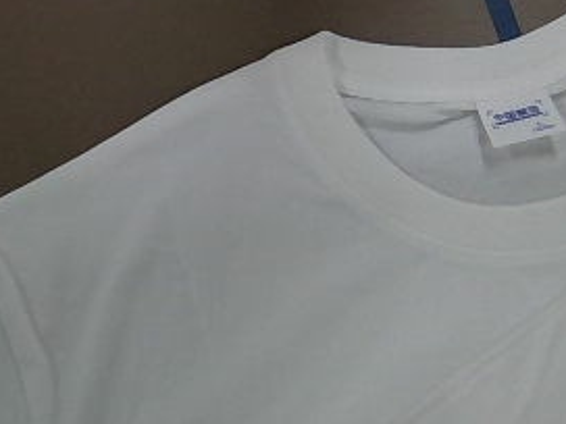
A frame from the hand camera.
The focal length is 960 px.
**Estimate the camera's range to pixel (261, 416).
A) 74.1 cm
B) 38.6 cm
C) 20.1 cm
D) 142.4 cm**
B) 38.6 cm

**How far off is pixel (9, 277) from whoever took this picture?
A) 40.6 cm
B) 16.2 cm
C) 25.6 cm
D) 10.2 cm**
A) 40.6 cm

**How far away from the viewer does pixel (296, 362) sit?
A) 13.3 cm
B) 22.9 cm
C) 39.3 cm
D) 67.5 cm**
C) 39.3 cm

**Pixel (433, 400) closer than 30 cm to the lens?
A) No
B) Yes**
A) No

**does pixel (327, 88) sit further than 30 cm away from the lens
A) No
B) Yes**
B) Yes

